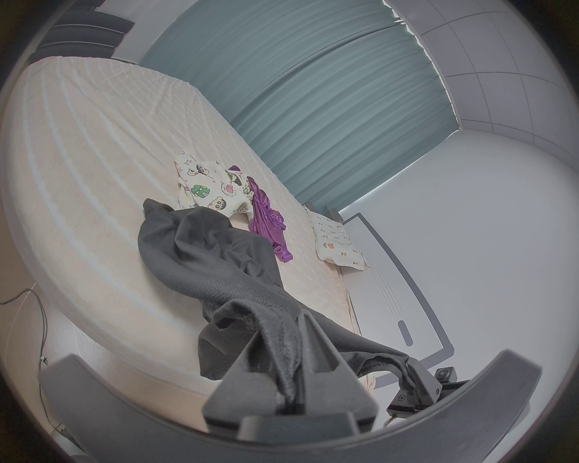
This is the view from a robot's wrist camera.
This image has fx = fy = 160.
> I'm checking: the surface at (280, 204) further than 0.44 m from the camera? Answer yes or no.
yes
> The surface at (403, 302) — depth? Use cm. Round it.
74 cm
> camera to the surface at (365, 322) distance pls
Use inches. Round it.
32 in
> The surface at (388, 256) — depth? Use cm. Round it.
103 cm
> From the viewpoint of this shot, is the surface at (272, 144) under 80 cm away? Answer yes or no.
no
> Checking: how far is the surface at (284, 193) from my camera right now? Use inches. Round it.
49 in
